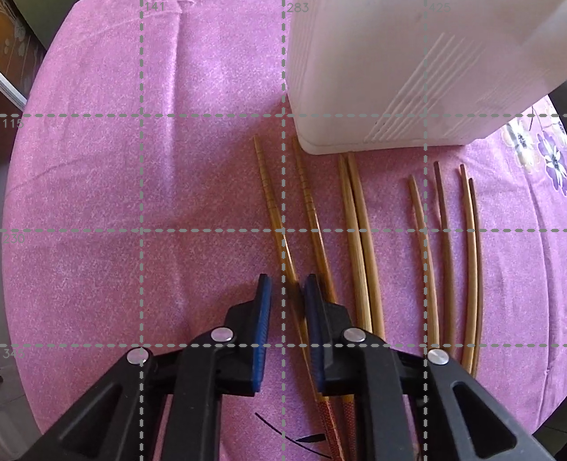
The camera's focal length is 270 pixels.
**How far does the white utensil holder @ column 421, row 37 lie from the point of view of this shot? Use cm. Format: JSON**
{"estimate_cm": 5.5}

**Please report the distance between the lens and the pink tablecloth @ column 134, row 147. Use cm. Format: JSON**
{"estimate_cm": 13.8}

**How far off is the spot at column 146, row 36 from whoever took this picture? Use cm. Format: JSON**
{"estimate_cm": 15.4}

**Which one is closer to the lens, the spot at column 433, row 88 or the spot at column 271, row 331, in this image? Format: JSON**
{"estimate": "spot at column 433, row 88"}

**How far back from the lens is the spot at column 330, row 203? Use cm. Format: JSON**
{"estimate_cm": 14.1}

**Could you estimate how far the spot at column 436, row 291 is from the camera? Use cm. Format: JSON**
{"estimate_cm": 13.7}

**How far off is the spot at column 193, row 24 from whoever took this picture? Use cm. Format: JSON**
{"estimate_cm": 15.8}

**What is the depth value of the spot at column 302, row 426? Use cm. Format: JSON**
{"estimate_cm": 11.9}

